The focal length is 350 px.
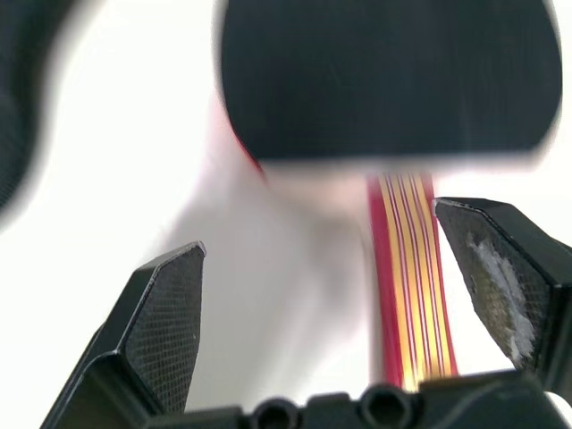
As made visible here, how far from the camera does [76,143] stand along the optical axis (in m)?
0.14

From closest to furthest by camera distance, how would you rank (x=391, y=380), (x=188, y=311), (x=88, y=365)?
(x=88, y=365)
(x=188, y=311)
(x=391, y=380)

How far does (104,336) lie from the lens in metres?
0.06

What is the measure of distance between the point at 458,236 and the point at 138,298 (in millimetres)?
78

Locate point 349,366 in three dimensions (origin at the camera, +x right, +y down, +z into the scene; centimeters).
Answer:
(2.7, 6.1, 14.0)

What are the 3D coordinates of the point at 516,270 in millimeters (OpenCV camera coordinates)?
(46, 11, 68)

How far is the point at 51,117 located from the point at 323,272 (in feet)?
0.41

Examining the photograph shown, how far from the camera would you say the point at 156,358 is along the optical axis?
2.71 inches

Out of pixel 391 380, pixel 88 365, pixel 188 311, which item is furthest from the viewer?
pixel 391 380

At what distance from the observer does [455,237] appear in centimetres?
9.2

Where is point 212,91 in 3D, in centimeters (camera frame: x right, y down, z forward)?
(-2.9, -5.2, 15.0)

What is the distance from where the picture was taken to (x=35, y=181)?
13.5 centimetres

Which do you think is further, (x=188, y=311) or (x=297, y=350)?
(x=297, y=350)

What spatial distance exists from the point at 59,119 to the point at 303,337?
13.1 cm

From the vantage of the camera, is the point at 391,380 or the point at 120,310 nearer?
the point at 120,310

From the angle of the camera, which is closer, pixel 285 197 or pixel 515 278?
pixel 515 278

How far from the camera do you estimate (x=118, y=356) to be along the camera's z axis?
2.33 inches

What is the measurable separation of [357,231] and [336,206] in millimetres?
13

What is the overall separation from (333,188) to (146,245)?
79 millimetres

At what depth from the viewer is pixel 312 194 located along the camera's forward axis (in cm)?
14.8

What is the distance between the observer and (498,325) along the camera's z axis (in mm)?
76

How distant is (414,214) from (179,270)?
0.09m

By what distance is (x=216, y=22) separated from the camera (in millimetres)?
154
